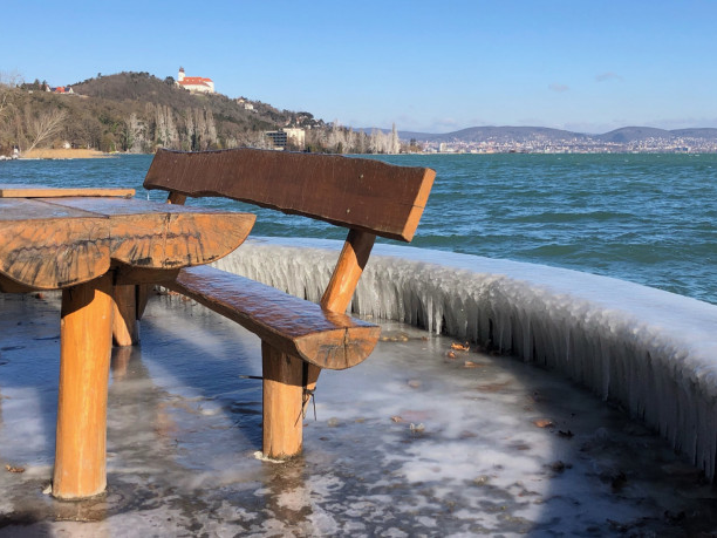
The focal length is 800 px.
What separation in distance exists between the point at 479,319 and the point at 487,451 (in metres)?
1.52

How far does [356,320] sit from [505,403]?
1135 mm

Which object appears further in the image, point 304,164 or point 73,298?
point 304,164

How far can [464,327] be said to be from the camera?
451cm

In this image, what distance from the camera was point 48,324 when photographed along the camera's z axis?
16.9 feet

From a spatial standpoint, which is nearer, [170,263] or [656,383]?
[170,263]

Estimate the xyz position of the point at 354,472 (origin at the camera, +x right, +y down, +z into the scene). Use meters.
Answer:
(-0.01, 0.68, 2.68)

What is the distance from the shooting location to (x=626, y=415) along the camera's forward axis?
3.24 metres

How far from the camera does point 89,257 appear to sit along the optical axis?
80.9 inches

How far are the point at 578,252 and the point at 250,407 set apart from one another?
618 inches

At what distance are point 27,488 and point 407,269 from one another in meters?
2.71

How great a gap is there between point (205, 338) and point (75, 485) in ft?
7.56

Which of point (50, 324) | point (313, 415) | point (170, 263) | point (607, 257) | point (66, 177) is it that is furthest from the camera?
point (66, 177)

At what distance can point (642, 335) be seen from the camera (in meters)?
2.94

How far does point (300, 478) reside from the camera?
8.59ft

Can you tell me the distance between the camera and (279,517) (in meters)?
2.32

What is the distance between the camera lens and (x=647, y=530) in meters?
2.24

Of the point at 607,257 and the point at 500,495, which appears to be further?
the point at 607,257

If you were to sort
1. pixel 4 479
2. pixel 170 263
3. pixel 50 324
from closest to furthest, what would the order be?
pixel 170 263
pixel 4 479
pixel 50 324

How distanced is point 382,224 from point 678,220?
74.8 ft

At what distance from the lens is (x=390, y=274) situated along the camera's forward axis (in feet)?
16.2

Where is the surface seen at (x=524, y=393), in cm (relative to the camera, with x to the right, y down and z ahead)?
(74, 56, 358)

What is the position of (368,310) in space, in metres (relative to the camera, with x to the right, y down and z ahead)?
(0.07, 0.27, 5.23)
